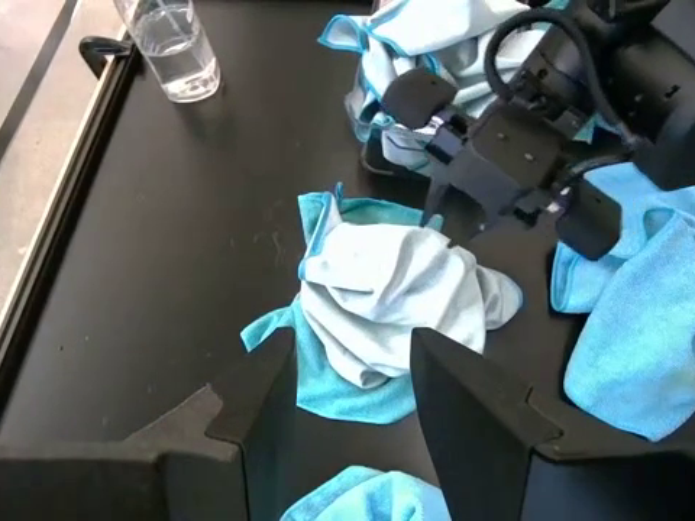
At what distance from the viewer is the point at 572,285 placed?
476mm

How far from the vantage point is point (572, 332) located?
1.579 feet

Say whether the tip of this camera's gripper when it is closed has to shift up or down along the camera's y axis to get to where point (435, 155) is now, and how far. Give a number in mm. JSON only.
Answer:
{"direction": "up", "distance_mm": 95}

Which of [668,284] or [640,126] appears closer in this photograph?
[640,126]

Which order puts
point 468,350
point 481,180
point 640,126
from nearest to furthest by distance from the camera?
point 468,350
point 640,126
point 481,180

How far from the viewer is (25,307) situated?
509mm

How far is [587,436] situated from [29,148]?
204.9 cm

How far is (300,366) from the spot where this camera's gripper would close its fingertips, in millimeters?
372

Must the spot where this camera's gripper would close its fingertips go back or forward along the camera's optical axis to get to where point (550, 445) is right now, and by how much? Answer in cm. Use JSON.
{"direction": "back", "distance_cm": 5.1}

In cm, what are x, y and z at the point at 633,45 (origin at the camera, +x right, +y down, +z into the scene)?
(14.3, -10.8, 24.6)

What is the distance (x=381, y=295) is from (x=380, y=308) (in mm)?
16

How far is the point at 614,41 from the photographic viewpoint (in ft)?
0.836

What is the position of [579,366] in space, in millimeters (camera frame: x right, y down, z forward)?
(214, 99, 448)

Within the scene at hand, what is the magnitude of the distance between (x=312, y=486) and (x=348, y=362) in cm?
12.3

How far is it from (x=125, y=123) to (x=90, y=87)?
55.62 inches

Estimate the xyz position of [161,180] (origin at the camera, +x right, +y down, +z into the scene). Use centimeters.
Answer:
(-23.3, -10.0, 56.9)

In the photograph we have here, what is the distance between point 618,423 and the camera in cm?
43.3

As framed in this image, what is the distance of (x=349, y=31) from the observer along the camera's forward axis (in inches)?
19.49

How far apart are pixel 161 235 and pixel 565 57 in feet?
1.456

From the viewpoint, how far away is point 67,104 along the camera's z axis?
1713 mm

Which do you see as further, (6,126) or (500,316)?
(6,126)

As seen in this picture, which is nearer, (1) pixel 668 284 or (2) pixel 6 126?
(1) pixel 668 284

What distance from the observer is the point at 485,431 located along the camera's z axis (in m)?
0.072

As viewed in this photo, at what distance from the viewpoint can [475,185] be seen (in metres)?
0.294

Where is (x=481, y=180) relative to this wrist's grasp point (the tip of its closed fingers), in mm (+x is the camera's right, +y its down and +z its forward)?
(78, -68, 179)

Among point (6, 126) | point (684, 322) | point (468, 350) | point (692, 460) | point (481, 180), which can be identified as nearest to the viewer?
point (692, 460)

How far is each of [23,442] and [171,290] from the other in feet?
0.724
